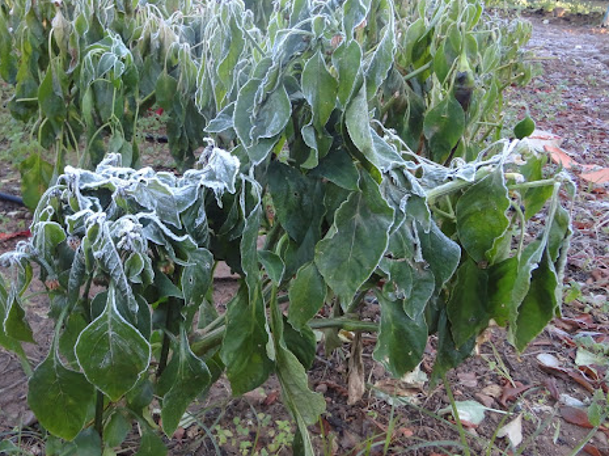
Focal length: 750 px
what is distance of the green leaf near (355, 240) to the camera
No need to be exact.
69 cm

Along the viewing direction, how far away is the spot at pixel (600, 229)? No need to be exact.
152 cm

What distance separates the spot at pixel (426, 271) from the camera? No need to be exact.
73 cm

Compute the depth of the spot at pixel (549, 277) in camera coordinates. No need to be exact.
71 cm

I'm checking: the spot at pixel (369, 198) further than 100 cm from the camera?
no

